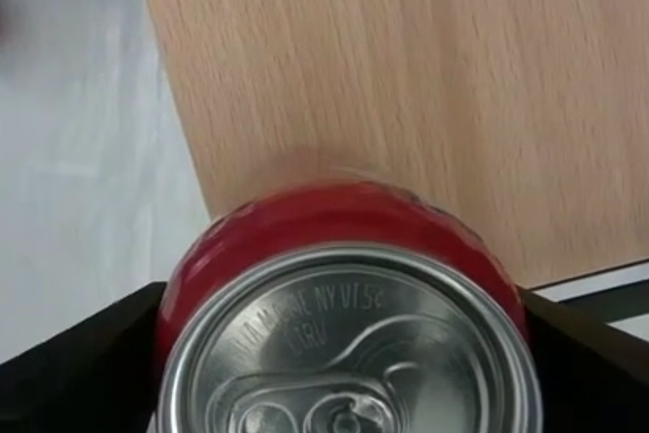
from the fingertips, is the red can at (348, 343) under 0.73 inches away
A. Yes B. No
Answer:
B.
